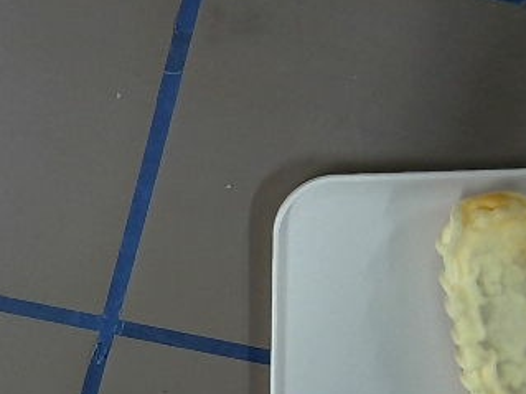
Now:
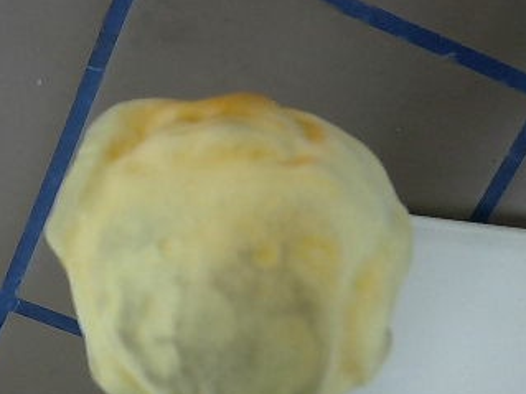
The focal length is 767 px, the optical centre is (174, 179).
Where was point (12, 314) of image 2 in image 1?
[118, 337]
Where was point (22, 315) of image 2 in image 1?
[128, 337]
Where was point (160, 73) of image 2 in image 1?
[239, 66]
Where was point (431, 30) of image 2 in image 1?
out of view
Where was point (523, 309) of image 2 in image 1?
out of view
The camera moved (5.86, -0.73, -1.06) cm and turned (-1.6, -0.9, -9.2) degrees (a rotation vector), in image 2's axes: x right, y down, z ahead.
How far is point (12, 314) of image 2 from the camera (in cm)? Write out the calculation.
In image 1: (118, 337)
Lens distortion: small
Corrected for the turn = (118, 337) rotated by (1.6, 0.9, 9.2) degrees = (108, 305)
Disparity in x = 108 - 12 = 96 px
Pixels from centre = 108 - 174 = -66 px
Depth = (focal length × move right - pixels from centre × move ahead) / disparity = (767 × 5.86 - (-66) × (-1.06)) / 96 = (4494.62 - 69.96) / 96 = 4424.66 / 96 = 46.1 cm
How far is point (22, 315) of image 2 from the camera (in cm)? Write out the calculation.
In image 1: (128, 337)
Lens distortion: small
Corrected for the turn = (128, 337) rotated by (1.6, 0.9, 9.2) degrees = (117, 306)
Disparity in x = 117 - 22 = 95 px
Pixels from centre = 117 - 174 = -57 px
Depth = (focal length × move right - pixels from centre × move ahead) / disparity = (767 × 5.86 - (-57) × (-1.06)) / 95 = (4494.62 - 60.42) / 95 = 4434.2 / 95 = 46.7 cm
